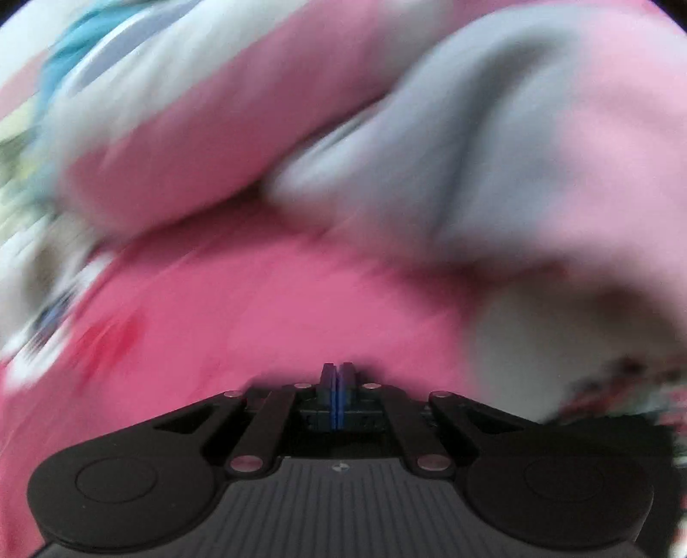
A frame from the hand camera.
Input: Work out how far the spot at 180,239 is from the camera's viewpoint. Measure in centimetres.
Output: 32 cm.
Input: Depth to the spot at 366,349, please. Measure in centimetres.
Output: 19 cm.
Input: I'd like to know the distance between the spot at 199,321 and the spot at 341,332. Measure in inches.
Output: 5 in.
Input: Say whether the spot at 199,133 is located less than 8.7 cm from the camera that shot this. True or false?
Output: False.
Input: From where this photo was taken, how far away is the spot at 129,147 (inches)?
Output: 7 in.
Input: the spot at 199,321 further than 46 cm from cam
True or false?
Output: False.
